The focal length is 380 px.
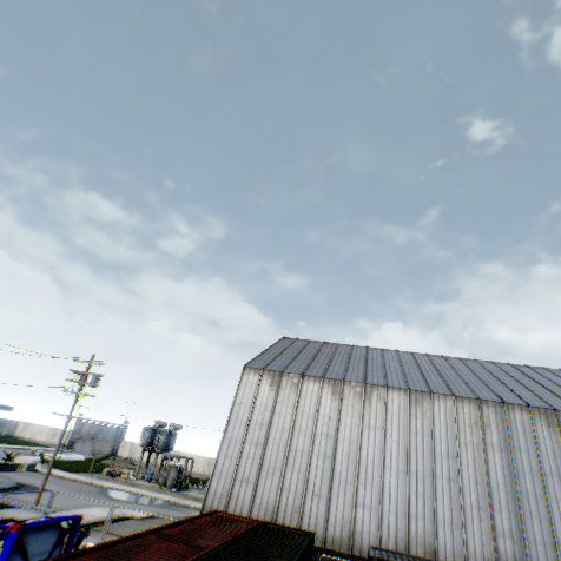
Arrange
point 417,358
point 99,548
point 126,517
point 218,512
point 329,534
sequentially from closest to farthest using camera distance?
point 99,548 < point 218,512 < point 329,534 < point 126,517 < point 417,358

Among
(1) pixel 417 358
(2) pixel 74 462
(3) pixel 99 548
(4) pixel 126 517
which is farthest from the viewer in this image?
(2) pixel 74 462

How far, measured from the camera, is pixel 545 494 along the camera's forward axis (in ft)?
66.2

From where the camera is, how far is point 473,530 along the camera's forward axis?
19626mm

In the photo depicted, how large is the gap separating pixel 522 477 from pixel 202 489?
43097 mm

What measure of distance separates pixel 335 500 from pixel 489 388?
13.6 m

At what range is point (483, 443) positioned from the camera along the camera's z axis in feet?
72.4

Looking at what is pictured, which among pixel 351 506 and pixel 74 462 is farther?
pixel 74 462

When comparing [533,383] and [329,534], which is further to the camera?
[533,383]

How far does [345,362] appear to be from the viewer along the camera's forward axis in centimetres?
3104

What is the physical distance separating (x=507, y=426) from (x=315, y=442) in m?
11.7

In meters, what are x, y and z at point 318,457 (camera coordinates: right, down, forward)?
(2.38, 11.00, 22.98)

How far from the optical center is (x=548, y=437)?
21904mm

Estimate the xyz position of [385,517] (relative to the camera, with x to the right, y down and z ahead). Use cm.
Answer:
(584, 1319, 2054)

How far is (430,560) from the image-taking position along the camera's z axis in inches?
662

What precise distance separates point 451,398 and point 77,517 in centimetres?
2121

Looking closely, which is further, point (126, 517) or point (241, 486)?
point (126, 517)

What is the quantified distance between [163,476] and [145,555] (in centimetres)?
3989

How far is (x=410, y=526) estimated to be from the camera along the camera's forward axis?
20136 mm

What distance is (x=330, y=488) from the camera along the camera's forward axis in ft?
71.6

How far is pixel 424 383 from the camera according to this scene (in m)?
26.5

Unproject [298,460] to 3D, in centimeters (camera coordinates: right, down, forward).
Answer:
(115, 1116, 2306)

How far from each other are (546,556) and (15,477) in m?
43.4
